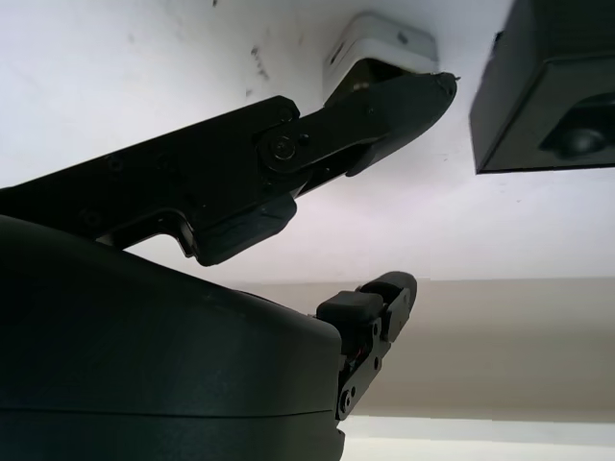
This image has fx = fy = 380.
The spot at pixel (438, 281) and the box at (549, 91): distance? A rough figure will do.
roughly 25 inches
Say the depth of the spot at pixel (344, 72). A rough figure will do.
roughly 6 inches
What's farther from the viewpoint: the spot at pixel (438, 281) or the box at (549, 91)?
the spot at pixel (438, 281)
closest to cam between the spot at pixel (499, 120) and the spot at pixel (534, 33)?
the spot at pixel (534, 33)
